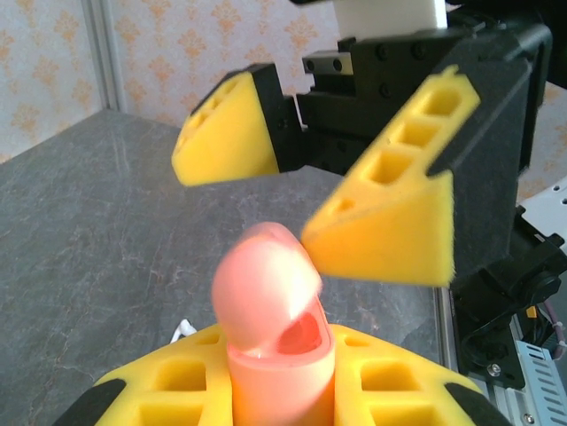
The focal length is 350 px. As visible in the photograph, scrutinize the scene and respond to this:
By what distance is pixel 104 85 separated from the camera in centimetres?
76.1

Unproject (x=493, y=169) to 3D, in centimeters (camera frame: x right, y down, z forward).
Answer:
(5.4, -1.1, 8.7)

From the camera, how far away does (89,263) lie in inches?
17.28

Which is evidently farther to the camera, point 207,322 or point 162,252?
point 162,252

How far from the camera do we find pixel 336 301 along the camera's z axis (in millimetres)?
446

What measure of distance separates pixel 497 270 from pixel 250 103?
339 millimetres

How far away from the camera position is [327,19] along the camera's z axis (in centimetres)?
59.4

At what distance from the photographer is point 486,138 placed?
0.081 m

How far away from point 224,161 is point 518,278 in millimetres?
339

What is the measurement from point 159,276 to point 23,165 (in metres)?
0.342

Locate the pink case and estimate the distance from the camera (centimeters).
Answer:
[270, 355], 6.2 centimeters

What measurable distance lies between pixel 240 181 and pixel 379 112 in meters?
0.480

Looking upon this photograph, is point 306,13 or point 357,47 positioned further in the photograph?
point 306,13

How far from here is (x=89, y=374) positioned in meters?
0.337

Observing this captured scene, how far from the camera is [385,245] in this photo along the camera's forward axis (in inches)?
3.46

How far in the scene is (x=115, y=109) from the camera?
79.4 cm

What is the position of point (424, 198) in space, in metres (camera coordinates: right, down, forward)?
(0.033, -0.004, 0.079)

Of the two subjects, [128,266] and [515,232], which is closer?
[515,232]
